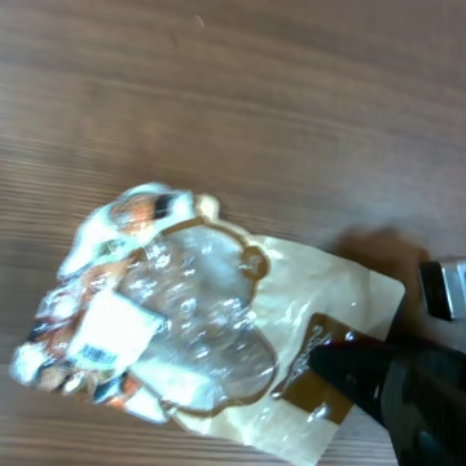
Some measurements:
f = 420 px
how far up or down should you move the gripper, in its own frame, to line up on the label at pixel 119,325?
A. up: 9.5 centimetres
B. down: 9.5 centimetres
B

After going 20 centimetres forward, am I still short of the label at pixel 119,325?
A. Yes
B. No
B

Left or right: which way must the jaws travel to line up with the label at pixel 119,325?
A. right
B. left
B

